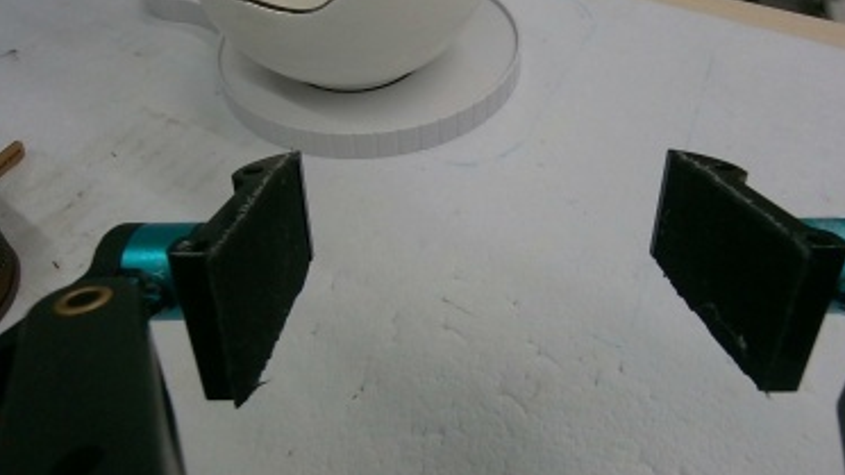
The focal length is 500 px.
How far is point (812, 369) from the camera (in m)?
0.16
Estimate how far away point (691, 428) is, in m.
0.15
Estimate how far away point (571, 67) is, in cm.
27.8
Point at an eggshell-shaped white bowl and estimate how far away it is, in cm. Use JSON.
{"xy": [341, 19], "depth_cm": 18.5}
